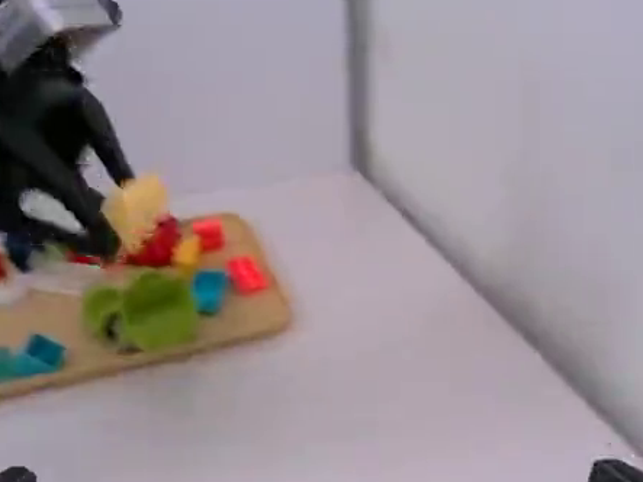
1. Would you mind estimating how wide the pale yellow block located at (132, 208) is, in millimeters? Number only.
35
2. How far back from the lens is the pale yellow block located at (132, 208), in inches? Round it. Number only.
11
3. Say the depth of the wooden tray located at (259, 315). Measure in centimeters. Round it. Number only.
56
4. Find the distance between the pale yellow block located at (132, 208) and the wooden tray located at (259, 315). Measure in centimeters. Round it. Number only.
28
